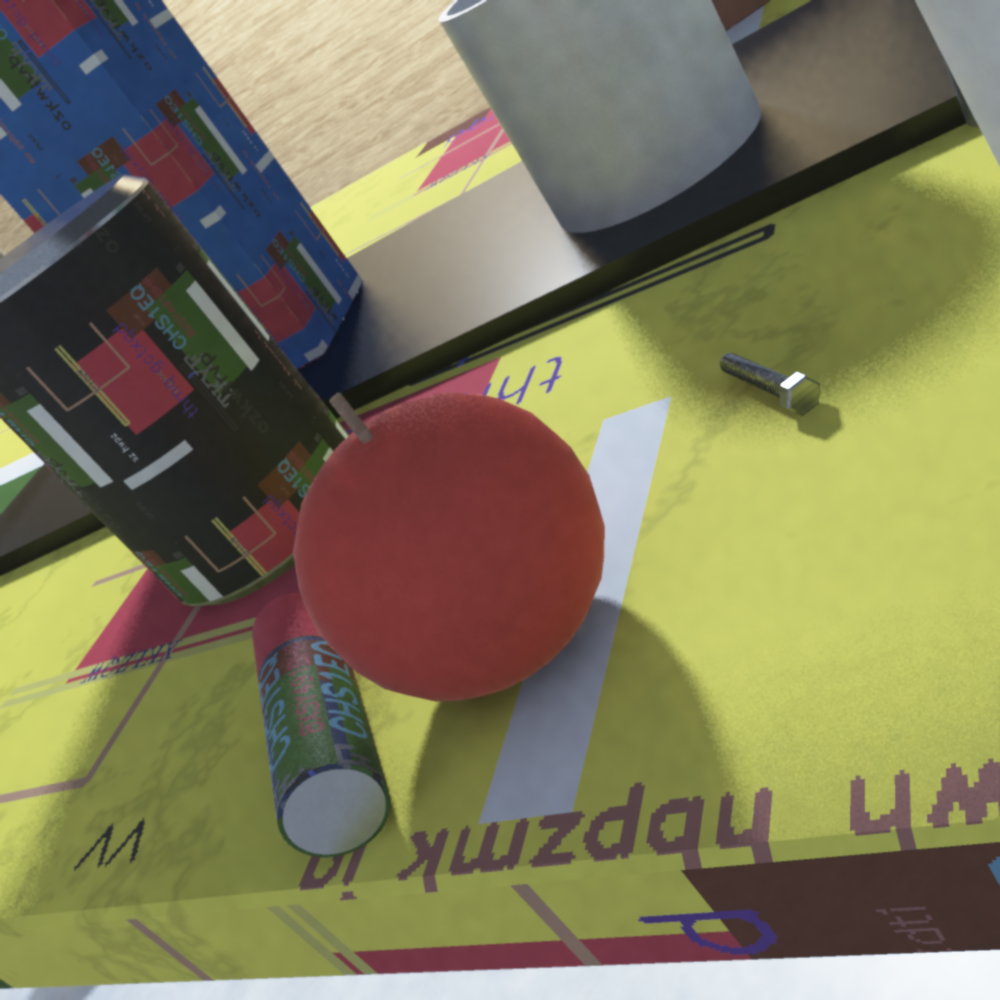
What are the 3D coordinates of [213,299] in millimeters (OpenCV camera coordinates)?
(-79, -55, 293)

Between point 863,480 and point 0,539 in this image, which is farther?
point 0,539

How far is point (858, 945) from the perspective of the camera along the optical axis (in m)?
0.161

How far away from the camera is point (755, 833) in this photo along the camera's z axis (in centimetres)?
15.5

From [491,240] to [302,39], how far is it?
235.6 cm

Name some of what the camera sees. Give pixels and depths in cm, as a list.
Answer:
- can (158, 394): 28.0 cm
- bolt (787, 389): 22.4 cm

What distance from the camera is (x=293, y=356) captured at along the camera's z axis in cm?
42.8

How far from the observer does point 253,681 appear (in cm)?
27.3

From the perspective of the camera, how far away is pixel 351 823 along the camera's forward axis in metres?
0.197

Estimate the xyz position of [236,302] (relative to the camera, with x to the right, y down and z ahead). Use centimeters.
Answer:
(-7.6, -5.7, 30.4)

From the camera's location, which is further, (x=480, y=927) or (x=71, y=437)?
(x=71, y=437)

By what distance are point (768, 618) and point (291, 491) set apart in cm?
16.0

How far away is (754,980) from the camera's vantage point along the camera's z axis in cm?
110.8

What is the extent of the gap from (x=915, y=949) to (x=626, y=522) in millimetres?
104

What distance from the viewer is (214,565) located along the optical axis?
0.998ft

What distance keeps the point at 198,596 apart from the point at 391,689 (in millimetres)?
133

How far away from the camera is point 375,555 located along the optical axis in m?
0.182

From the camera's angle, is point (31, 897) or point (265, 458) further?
point (265, 458)
